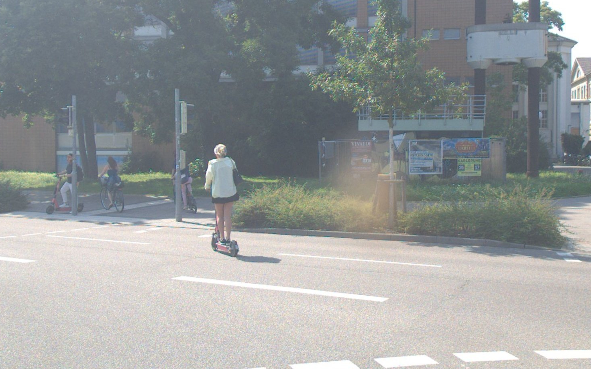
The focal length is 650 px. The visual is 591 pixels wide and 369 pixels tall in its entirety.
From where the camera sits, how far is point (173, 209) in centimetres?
2096

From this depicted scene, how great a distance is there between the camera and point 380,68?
46.4 feet

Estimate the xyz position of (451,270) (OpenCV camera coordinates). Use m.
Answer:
(2.41, 1.27, 10.00)

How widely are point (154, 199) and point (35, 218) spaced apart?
5.62 metres

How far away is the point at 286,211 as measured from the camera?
1548 centimetres

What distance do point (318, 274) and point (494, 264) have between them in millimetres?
3167

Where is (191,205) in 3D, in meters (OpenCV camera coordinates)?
(-3.16, 0.62, 19.66)

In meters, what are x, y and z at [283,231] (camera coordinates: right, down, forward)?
(-0.29, 1.06, 15.37)

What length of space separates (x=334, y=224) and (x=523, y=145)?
2146 cm

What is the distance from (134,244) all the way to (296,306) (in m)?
6.81

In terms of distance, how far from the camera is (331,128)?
3272 cm

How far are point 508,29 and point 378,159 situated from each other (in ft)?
31.4

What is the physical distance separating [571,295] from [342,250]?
16.3ft

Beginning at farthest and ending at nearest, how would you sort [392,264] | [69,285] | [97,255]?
[97,255], [392,264], [69,285]

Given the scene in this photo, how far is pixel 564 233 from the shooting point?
14.4 meters

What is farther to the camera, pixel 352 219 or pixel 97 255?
pixel 352 219

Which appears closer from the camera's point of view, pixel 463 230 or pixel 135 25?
pixel 463 230

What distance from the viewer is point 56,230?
1613cm

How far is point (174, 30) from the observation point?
31.0 metres

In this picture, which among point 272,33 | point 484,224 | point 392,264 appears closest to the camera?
point 392,264

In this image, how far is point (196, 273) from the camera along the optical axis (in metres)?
9.56

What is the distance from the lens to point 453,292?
8.29 metres

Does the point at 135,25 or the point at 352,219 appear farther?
the point at 135,25
